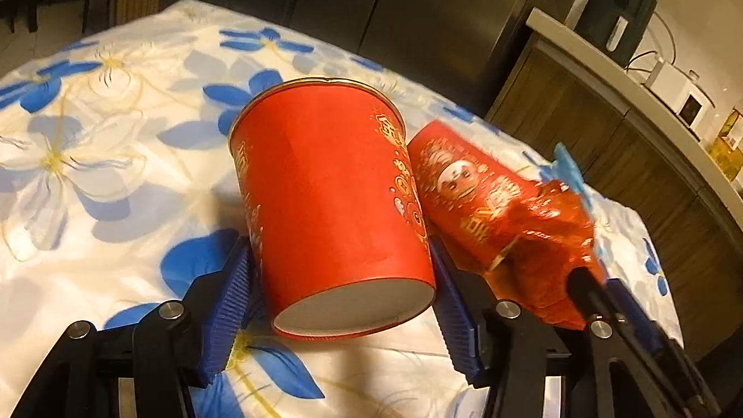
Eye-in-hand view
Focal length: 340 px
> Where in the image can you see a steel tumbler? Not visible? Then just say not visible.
not visible
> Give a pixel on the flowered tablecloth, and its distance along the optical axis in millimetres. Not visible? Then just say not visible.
(67, 154), 145 mm
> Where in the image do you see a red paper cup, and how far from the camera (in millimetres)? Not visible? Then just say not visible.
(336, 204), 91 mm
